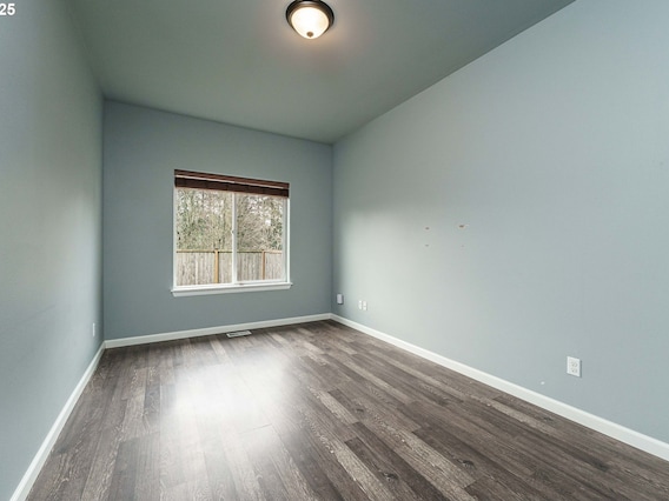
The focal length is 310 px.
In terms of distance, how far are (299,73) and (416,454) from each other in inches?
123

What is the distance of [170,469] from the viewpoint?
1604mm

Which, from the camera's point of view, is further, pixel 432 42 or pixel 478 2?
pixel 432 42

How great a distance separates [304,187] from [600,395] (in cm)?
391

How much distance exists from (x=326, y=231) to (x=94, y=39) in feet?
10.7

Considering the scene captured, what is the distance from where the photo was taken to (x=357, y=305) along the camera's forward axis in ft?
14.1

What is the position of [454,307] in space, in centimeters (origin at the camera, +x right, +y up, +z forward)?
(111, -53, 288)

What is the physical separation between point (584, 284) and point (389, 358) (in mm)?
1815

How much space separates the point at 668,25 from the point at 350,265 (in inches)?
138

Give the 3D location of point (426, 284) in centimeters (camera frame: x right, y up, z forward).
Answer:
(95, -34, 318)

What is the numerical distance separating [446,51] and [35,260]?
123 inches

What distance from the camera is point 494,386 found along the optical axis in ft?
8.28

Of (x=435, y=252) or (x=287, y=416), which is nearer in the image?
(x=287, y=416)

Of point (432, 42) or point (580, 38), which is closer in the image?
point (580, 38)

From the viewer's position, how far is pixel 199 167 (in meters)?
3.92

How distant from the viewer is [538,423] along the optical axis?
200cm

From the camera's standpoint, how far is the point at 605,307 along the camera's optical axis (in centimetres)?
191

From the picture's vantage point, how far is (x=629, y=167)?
1.82 m

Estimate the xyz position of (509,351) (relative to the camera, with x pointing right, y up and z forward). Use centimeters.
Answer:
(138, -79, 243)

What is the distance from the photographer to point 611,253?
1.89 m

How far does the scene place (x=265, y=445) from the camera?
1.80 m

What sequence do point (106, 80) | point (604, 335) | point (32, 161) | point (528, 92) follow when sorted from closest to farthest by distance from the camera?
point (32, 161), point (604, 335), point (528, 92), point (106, 80)

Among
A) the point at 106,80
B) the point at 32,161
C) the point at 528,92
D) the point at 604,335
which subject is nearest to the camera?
the point at 32,161
